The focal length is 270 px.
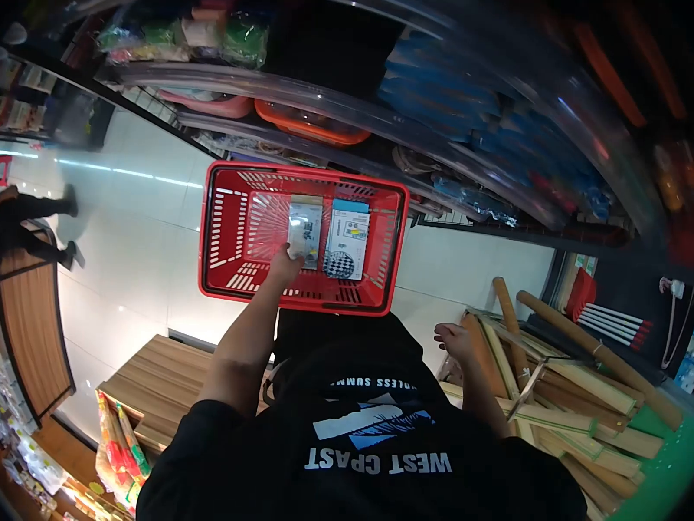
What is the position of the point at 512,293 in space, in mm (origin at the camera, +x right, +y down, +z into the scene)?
(1084, 208, 1493)

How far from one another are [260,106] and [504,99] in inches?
16.92

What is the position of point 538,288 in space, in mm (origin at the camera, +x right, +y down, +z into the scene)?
(1330, 186, 1500)

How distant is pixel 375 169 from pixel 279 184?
289mm

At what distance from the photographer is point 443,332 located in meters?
0.626

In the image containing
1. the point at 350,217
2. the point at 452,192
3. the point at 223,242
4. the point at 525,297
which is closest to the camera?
the point at 452,192

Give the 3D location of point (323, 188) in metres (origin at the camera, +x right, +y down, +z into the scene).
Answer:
(-0.072, -0.215, 0.782)

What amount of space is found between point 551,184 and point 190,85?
2.039ft

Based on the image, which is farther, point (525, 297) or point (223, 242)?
point (525, 297)

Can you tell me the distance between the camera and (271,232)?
2.631 feet

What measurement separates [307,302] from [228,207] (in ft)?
1.047

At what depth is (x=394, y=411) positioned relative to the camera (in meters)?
0.261

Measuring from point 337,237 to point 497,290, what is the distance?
116.0 cm

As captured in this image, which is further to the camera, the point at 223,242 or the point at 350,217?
the point at 350,217

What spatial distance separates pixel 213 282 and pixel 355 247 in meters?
0.402

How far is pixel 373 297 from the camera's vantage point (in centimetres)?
68.1

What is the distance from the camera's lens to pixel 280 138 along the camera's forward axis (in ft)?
1.919

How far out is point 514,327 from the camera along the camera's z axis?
3.868ft

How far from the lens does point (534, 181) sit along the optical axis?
349 millimetres

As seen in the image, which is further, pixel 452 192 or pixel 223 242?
pixel 223 242

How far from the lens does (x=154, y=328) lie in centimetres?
119.8

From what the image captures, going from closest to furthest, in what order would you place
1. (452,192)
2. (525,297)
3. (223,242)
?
(452,192), (223,242), (525,297)

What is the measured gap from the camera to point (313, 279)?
2.554 feet
